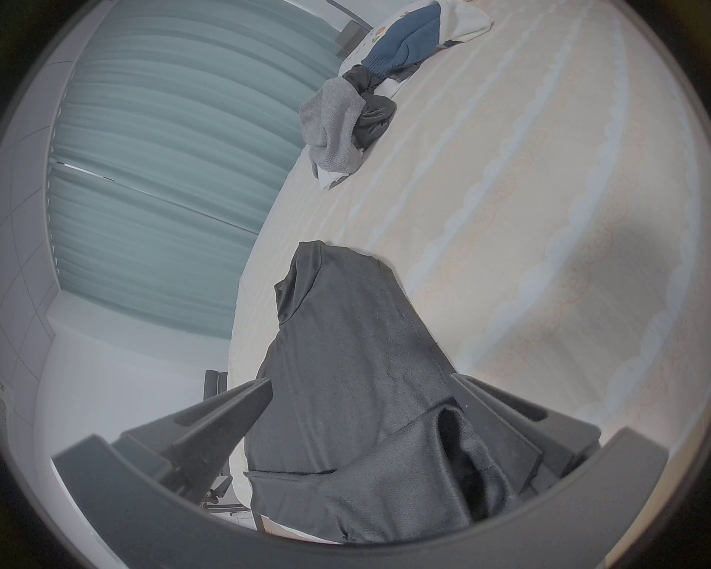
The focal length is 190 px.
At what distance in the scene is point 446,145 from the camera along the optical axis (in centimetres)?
16.3

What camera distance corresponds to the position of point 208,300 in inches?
71.37

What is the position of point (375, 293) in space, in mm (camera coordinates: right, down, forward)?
(19, 8, 179)

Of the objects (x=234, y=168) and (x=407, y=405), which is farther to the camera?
(x=234, y=168)

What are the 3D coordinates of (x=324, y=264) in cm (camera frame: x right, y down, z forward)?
(-4.4, -2.8, 26.8)

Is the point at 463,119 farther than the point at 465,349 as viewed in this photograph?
Yes

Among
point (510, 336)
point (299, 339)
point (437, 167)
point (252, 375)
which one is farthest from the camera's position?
point (252, 375)

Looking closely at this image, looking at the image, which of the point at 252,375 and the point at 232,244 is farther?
the point at 232,244

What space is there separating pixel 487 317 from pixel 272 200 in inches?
64.28

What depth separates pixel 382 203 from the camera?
0.731ft

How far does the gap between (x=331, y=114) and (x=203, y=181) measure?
1.475 metres

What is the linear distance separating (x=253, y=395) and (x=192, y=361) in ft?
8.808

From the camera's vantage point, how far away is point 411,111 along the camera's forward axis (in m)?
0.227

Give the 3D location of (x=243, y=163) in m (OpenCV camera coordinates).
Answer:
(-0.815, -0.879, 1.137)

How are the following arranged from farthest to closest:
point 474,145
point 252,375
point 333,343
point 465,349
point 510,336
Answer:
point 252,375, point 333,343, point 474,145, point 465,349, point 510,336

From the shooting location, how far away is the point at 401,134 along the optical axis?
9.06 inches

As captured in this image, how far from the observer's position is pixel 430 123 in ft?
0.615

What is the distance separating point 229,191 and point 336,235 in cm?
147.1

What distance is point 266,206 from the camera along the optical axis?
4.592 feet

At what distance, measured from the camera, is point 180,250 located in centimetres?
135.0

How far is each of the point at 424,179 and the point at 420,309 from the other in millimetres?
134

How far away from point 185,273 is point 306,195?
1.825 m

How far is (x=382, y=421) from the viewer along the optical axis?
135mm
